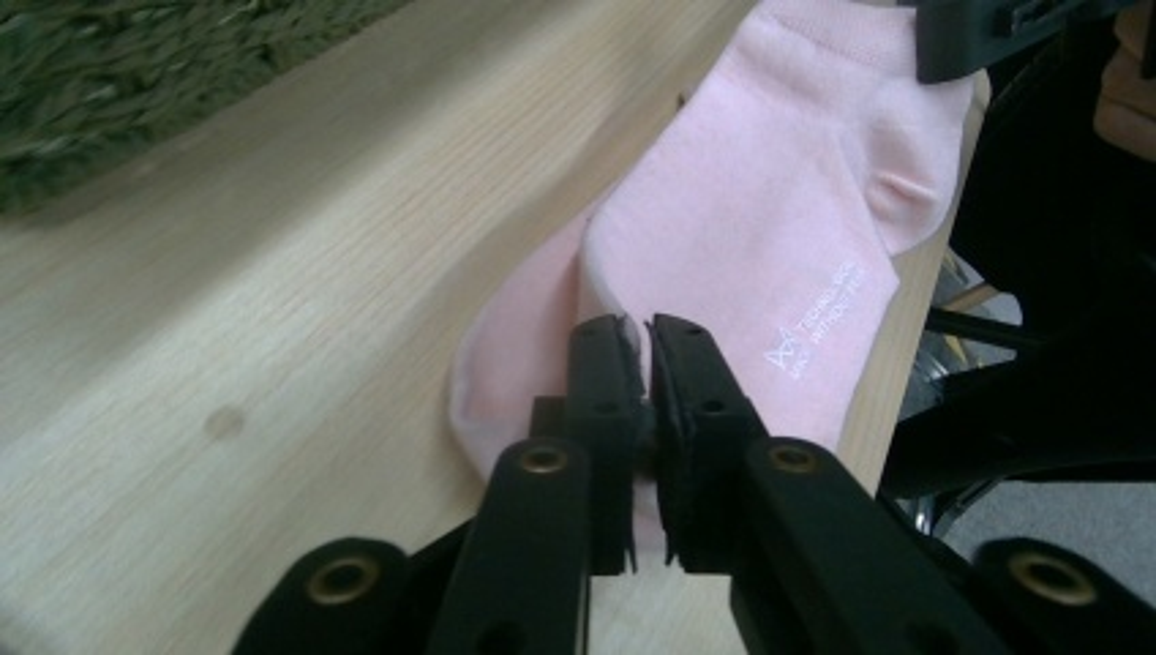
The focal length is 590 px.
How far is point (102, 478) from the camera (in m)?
0.097
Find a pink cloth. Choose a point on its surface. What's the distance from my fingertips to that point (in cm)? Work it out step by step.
Where the fingertips would meet: pixel (629, 366), depth: about 11.4 cm
Pink cloth: pixel (792, 184), depth: about 17.3 cm
Forward = object depth - fingertip depth = 17.3 - 11.4 = 5.9 cm
Right of the fingertips: about 5.3 cm
Down from the fingertips: about -4.9 cm
Straight-line distance = sqrt(forward^2 + right^2 + down^2) = sqrt(5.9^2 + 5.3^2 + (-4.9)^2) = 9.3 cm
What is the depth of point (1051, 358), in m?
0.331
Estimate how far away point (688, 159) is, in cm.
16.6
